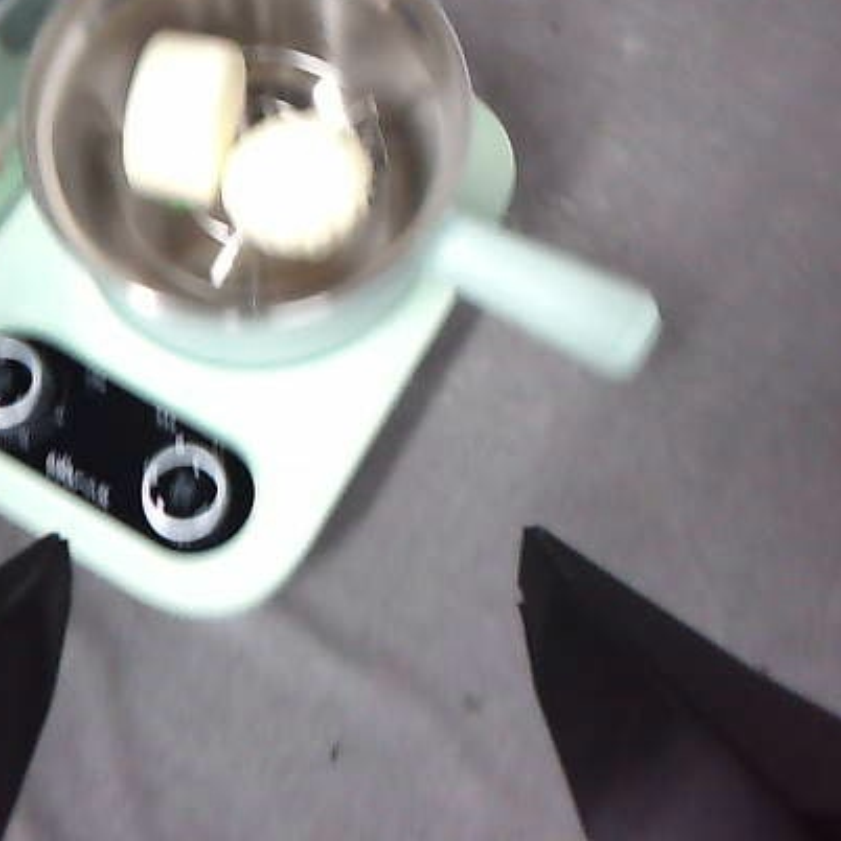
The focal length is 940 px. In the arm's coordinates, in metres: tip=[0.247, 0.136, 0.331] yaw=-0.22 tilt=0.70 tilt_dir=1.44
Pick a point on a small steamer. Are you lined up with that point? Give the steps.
Small steamer: pixel (413, 36)
Where the gripper would land if lowered straight down: (336, 630)
Offset right in the image ~ 0.028 m
Offset up in the image ~ 0.185 m
Image right, in the arm's axes = (cos(yaw), sin(yaw)) = (cos(-0.22), sin(-0.22)) = (0.976, -0.218)
Image up, in the arm's axes = (-sin(yaw), cos(yaw)) = (0.218, 0.976)
Move = offset right * image right + offset up * image up = 0.028 * (0.976, -0.218) + 0.185 * (0.218, 0.976) = (0.068, 0.174) m
Target = tip + move = (0.247, 0.136) + (0.068, 0.174) = (0.315, 0.310) m
Distance to move = sqrt(0.068**2 + 0.174**2) = 0.187 m
Lined up (within 0.02 m)? 0.187 >= 0.02, so no
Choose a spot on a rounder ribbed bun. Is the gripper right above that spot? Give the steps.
Rounder ribbed bun: pixel (298, 183)
Where the gripper would land if lowered straight down: (336, 630)
Offset right in the image ~ -0.011 m
Offset up in the image ~ 0.147 m
Image right, in the arm's axes = (cos(yaw), sin(yaw)) = (cos(-0.22), sin(-0.22)) = (0.976, -0.218)
Image up, in the arm's axes = (-sin(yaw), cos(yaw)) = (0.218, 0.976)
Move = offset right * image right + offset up * image up = -0.011 * (0.976, -0.218) + 0.147 * (0.218, 0.976) = (0.021, 0.146) m
Target = tip + move = (0.247, 0.136) + (0.021, 0.146) = (0.268, 0.282) m
Distance to move = sqrt(0.021**2 + 0.146**2) = 0.148 m
Lined up (within 0.02 m)? 0.148 >= 0.02, so no
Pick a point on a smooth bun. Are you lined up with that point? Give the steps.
Smooth bun: pixel (180, 114)
Where the gripper would land if lowered straight down: (336, 630)
Offset right in the image ~ -0.053 m
Offset up in the image ~ 0.172 m
Image right, in the arm's axes = (cos(yaw), sin(yaw)) = (cos(-0.22), sin(-0.22)) = (0.976, -0.218)
Image up, in the arm's axes = (-sin(yaw), cos(yaw)) = (0.218, 0.976)
Move = offset right * image right + offset up * image up = -0.053 * (0.976, -0.218) + 0.172 * (0.218, 0.976) = (-0.014, 0.179) m
Target = tip + move = (0.247, 0.136) + (-0.014, 0.179) = (0.233, 0.315) m
Distance to move = sqrt((-0.014)**2 + 0.179**2) = 0.180 m
Lined up (within 0.02 m)? 0.180 >= 0.02, so no
